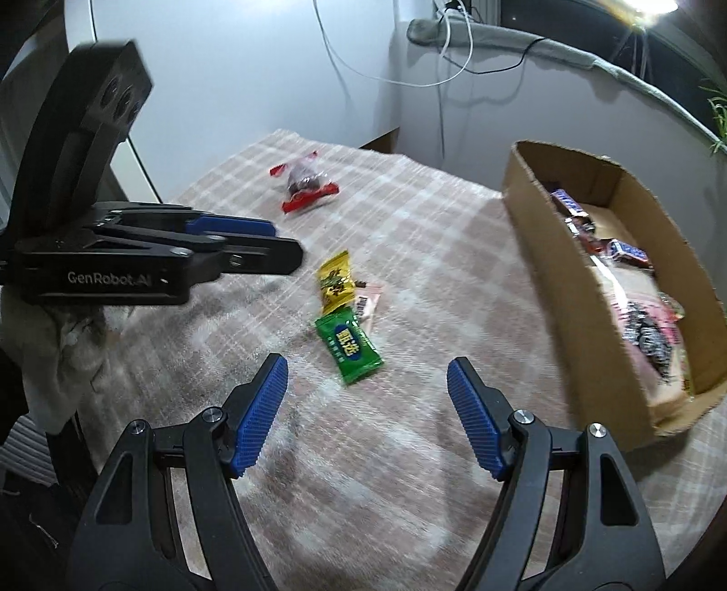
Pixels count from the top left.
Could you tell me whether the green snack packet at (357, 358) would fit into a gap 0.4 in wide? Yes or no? No
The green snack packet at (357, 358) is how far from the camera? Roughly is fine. About 6 in.
